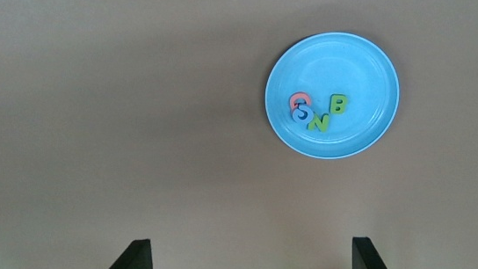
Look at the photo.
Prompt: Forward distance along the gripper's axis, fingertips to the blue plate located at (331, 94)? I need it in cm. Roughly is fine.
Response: About 37 centimetres

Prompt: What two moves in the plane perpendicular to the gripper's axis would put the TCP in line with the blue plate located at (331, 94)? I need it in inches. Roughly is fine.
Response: Right 4 inches; up 2 inches

